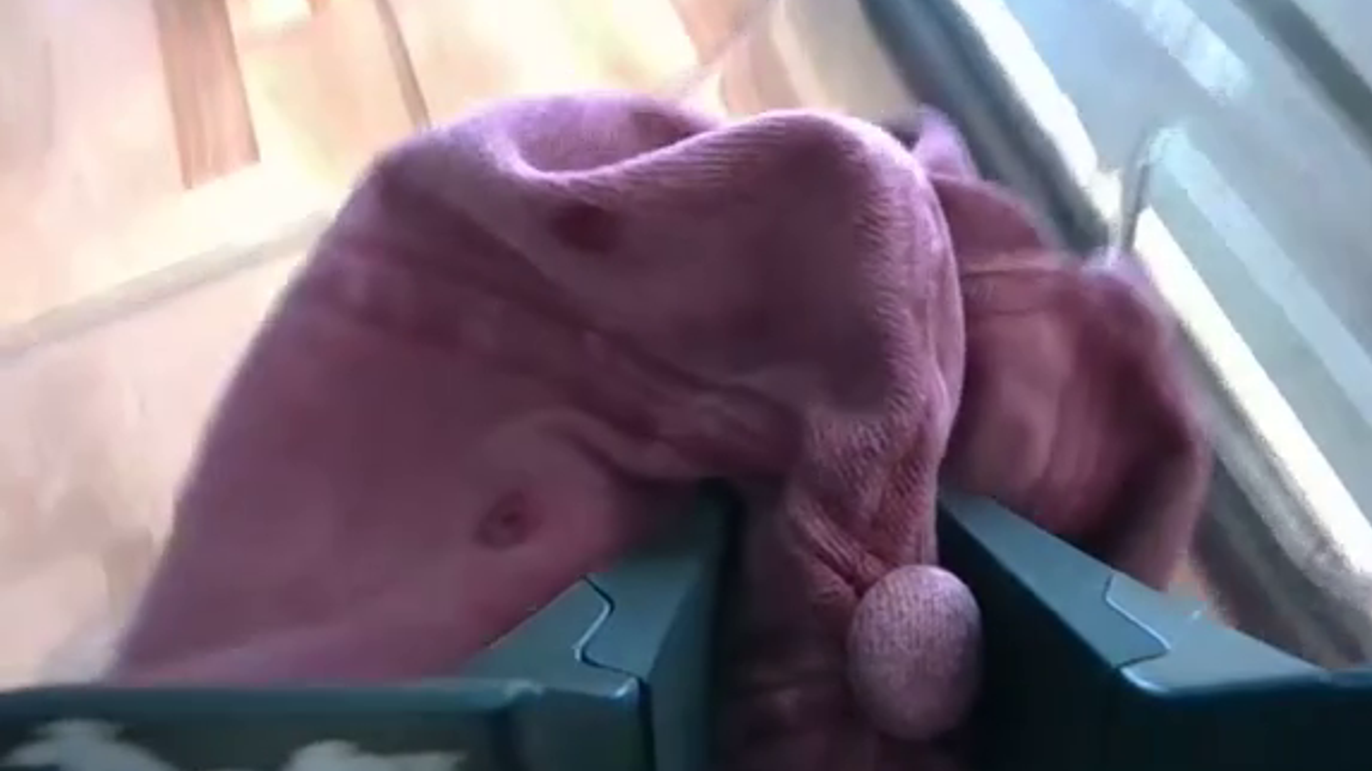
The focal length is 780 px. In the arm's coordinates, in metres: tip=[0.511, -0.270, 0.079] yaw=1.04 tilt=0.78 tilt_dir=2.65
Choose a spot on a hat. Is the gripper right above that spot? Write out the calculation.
Hat: at (599, 319)
Going straight down, the gripper lands at: (837, 520)
Offset right in the image: about -0.030 m
Offset up in the image: about 0.021 m
Image right, in the arm's axes = (cos(yaw), sin(yaw)) = (cos(1.04), sin(1.04)) = (0.506, 0.862)
Image up, in the arm's axes = (-sin(yaw), cos(yaw)) = (-0.862, 0.506)
Move = offset right * image right + offset up * image up = -0.030 * (0.506, 0.862) + 0.021 * (-0.862, 0.506) = (-0.033, -0.015) m
Target = tip + move = (0.511, -0.270) + (-0.033, -0.015) = (0.478, -0.285) m
Distance to move = sqrt((-0.033)^2 + (-0.015)^2) = 0.036 m
Lined up (within 0.02 m)? 0.036 >= 0.02, so no
